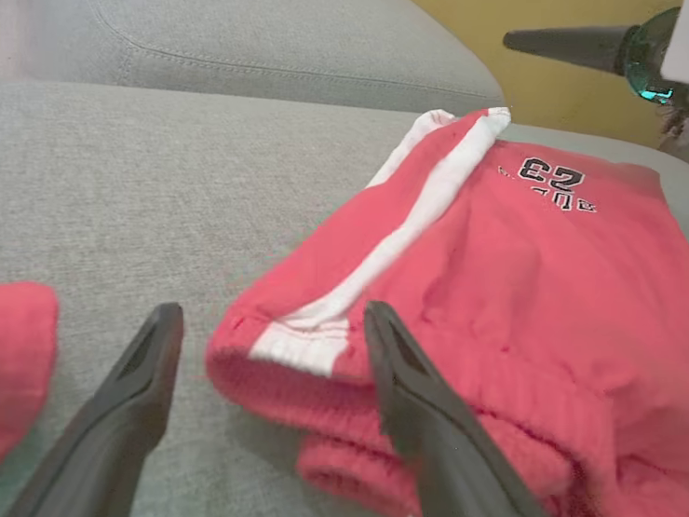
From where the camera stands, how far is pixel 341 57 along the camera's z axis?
49.8cm

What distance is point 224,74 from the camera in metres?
0.42

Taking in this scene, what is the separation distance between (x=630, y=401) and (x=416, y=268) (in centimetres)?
6.4

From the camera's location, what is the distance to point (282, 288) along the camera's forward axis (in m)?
0.13

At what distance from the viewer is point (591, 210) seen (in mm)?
276

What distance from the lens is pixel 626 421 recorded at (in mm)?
125

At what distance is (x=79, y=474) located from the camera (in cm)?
5.5

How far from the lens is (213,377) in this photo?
110 mm

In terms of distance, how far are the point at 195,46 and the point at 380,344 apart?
40.5cm

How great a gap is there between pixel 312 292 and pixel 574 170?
0.827 feet

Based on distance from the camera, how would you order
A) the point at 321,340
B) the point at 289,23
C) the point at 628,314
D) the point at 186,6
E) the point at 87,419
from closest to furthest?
the point at 87,419 < the point at 321,340 < the point at 628,314 < the point at 186,6 < the point at 289,23

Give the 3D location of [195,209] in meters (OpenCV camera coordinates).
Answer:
(-0.061, -0.020, 0.181)

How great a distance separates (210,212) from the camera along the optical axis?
7.20 inches

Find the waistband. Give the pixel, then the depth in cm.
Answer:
[511, 390], 10.9 cm

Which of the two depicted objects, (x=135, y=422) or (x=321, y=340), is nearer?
(x=135, y=422)

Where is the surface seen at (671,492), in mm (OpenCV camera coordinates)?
(91, 66, 135)

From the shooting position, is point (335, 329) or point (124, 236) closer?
point (335, 329)

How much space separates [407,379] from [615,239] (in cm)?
21.0
